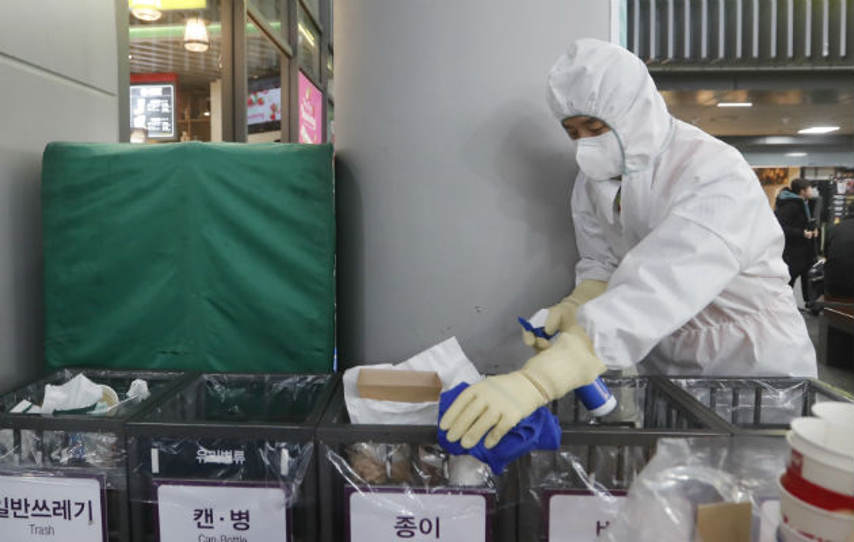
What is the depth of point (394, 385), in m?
1.186
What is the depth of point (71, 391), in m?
1.236
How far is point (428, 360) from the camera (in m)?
1.177
